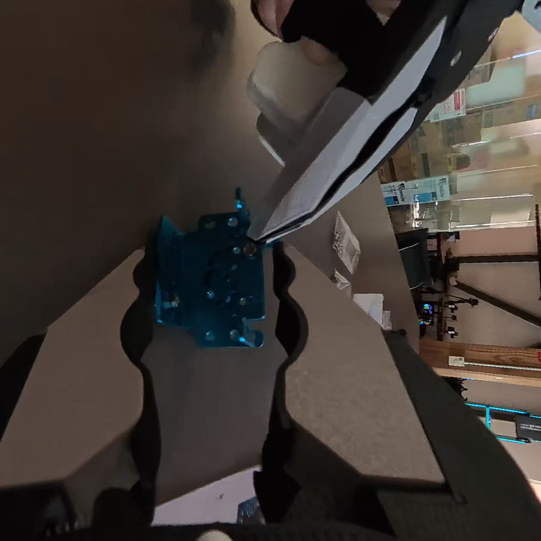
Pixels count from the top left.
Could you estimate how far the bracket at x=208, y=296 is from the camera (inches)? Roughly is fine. 6 in
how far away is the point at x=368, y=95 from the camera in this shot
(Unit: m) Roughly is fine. 0.14 m
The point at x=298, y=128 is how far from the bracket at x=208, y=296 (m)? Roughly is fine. 0.08 m
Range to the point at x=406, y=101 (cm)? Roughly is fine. 18 cm
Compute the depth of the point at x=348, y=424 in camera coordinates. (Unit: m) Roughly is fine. 0.07 m
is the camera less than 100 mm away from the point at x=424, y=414 yes
